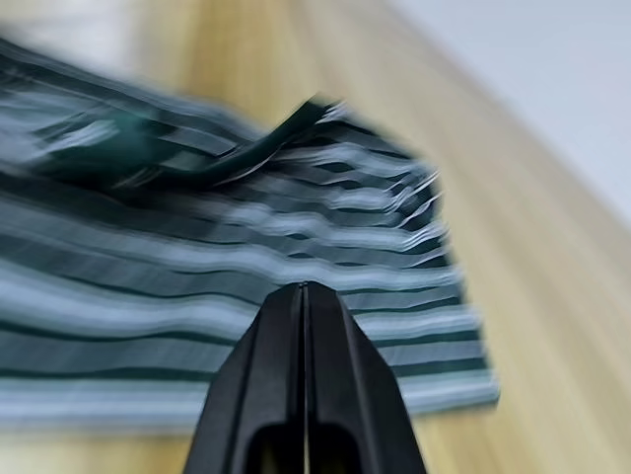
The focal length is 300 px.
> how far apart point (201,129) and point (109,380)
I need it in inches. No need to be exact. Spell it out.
Six inches
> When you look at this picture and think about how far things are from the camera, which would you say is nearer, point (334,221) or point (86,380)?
Point (86,380)
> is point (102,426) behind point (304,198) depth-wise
No
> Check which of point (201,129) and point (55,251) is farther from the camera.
Point (201,129)
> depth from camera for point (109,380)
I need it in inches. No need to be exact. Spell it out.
Five inches
